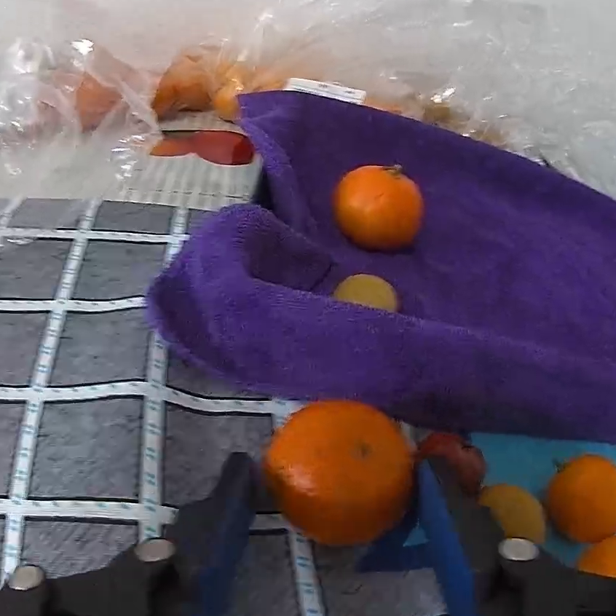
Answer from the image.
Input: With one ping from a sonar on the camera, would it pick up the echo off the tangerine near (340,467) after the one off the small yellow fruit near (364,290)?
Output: No.
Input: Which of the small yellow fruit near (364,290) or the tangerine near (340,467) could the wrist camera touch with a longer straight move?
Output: The small yellow fruit.
